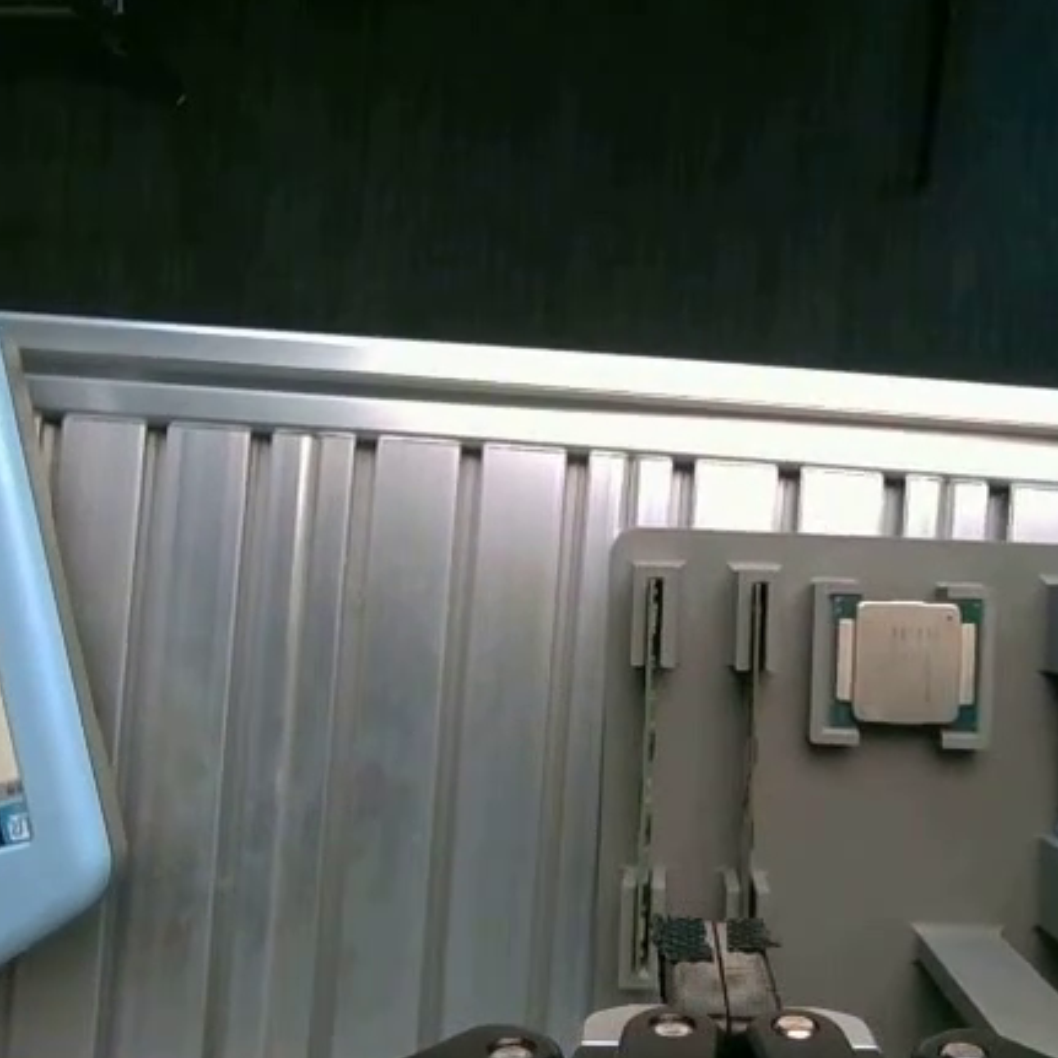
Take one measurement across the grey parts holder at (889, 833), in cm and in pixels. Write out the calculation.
True span ≈ 17.6 cm
Edge pixels: (870, 1023), (890, 540)
Span in the image = √((890 - 870)² + (1023 - 540)²) = 483 px
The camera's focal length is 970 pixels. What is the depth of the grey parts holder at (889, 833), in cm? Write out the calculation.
Depth = focal length × true span / span in the image = 970 × 17.6 / 483 = 35.3 cm
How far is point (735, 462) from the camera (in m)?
0.366
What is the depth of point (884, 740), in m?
0.353
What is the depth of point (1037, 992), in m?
0.299
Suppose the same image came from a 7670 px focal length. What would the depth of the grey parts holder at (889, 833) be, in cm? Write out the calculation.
Depth = focal length × true span / span in the image = 7670 × 17.6 / 483 = 279.5 cm
